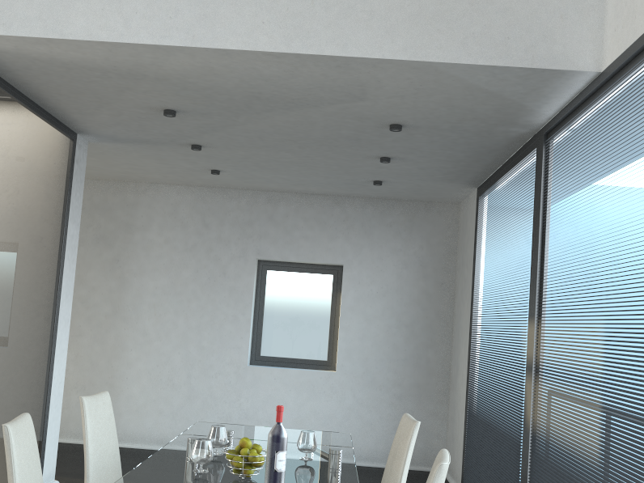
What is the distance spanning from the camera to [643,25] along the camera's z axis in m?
3.06

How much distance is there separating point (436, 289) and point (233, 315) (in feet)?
6.84

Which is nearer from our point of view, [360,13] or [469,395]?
[360,13]

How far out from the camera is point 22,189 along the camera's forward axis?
15.2ft

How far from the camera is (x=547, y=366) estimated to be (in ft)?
13.1

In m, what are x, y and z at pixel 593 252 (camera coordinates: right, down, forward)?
(1.32, 0.05, 3.51)

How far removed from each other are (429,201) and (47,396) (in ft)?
13.4

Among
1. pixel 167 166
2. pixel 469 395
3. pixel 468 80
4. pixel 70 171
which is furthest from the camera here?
pixel 167 166

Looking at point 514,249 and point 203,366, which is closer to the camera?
point 514,249

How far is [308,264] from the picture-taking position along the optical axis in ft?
24.8

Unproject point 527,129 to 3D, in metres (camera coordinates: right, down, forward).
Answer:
(1.30, -0.71, 4.56)

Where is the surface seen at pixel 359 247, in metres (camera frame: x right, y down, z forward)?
(0.39, 0.07, 7.36)

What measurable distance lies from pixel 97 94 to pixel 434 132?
85.3 inches

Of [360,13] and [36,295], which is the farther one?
[36,295]

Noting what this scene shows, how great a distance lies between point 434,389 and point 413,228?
164 centimetres

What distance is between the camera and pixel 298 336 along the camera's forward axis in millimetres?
7477

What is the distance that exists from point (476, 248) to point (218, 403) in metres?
3.00

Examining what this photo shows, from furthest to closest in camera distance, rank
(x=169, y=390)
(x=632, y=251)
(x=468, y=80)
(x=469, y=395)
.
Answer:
1. (x=169, y=390)
2. (x=469, y=395)
3. (x=468, y=80)
4. (x=632, y=251)

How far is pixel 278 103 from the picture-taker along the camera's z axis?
4401 mm

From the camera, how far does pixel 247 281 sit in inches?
289

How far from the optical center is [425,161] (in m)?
5.62

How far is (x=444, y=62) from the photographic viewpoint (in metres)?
3.54

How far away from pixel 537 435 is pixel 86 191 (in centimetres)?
525
